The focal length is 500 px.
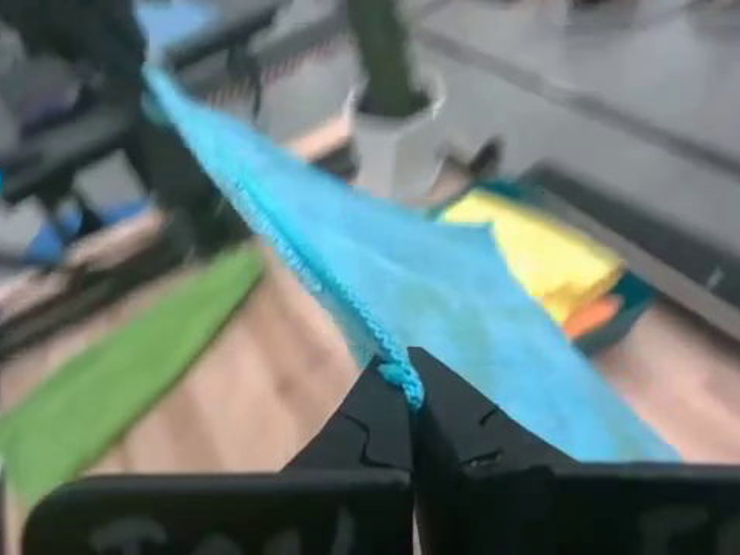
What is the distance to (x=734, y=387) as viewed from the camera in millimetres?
496

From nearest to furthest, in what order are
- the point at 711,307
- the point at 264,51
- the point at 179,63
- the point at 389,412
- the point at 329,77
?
the point at 389,412
the point at 711,307
the point at 179,63
the point at 329,77
the point at 264,51

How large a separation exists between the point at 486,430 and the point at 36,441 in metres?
0.67

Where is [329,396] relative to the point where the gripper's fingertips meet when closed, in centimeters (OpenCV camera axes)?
(-5.2, 11.6, 45.3)

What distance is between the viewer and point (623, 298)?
1.691 ft

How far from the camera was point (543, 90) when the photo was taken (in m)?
2.54

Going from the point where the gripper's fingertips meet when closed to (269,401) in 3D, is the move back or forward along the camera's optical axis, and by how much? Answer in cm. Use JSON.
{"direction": "forward", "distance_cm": 46.1}

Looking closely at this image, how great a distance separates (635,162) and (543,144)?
38.2cm

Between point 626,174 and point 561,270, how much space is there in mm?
1762

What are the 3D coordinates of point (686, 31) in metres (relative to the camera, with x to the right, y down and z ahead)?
(1.653, -1.285, 2.674)

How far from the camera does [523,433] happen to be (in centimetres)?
6.8

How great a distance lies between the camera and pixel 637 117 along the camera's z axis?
2.26m

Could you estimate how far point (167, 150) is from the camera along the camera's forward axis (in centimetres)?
63.8

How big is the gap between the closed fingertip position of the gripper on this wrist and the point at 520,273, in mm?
447

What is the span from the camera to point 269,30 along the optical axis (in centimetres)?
111.0

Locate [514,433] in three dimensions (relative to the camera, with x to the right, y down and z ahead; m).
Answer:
(0.019, 0.021, 0.068)

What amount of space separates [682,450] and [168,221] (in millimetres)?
745

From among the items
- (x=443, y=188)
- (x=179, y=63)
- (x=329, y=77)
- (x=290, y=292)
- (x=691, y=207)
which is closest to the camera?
(x=290, y=292)

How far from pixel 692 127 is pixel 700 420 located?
6.939 ft

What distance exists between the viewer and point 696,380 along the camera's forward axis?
20.01 inches

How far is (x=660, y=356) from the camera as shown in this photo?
20.89 inches

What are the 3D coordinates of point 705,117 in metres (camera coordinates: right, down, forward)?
(1.423, -0.678, 2.178)

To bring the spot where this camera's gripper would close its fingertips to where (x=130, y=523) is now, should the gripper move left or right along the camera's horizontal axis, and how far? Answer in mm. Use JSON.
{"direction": "left", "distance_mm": 23}

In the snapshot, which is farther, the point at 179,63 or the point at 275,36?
the point at 275,36

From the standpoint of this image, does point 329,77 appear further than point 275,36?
No

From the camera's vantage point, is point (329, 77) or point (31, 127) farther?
point (329, 77)

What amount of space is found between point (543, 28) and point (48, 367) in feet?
10.40
